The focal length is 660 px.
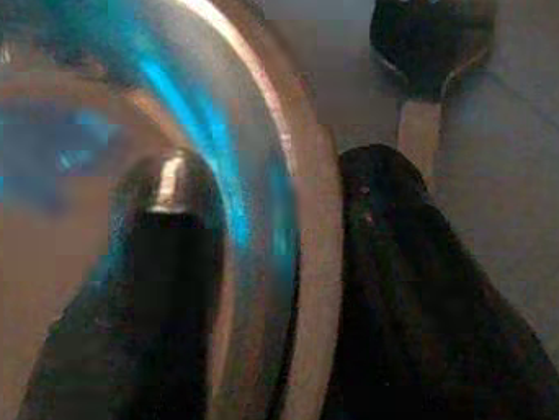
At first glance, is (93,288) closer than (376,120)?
Yes

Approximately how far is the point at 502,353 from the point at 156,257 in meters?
0.04

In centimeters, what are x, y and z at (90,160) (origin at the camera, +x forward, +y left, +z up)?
(13.5, 4.0, 1.0)

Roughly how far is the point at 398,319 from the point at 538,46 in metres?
0.08

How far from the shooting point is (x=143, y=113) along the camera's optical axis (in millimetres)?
132

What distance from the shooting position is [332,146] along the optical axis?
9.1 centimetres

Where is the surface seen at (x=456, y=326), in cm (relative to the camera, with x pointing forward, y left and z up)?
(6.6, -1.7, -1.1)

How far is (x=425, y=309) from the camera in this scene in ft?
0.22

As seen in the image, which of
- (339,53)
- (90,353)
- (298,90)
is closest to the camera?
(90,353)

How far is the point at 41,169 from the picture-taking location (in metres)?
0.14

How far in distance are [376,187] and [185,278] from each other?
0.081 ft

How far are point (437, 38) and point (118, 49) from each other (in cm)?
6.2

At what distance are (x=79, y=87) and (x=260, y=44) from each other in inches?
2.10

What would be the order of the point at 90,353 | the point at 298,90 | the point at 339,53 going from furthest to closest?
the point at 339,53
the point at 298,90
the point at 90,353

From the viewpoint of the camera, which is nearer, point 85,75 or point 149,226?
point 149,226

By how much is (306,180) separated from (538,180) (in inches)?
1.87

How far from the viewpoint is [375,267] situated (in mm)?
72

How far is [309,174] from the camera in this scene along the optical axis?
0.281ft

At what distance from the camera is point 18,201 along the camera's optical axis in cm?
13.4

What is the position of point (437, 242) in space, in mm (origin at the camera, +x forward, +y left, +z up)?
(72, -16, -3)

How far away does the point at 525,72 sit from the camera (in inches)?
4.74

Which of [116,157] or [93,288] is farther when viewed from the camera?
[116,157]

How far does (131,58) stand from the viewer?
127 millimetres
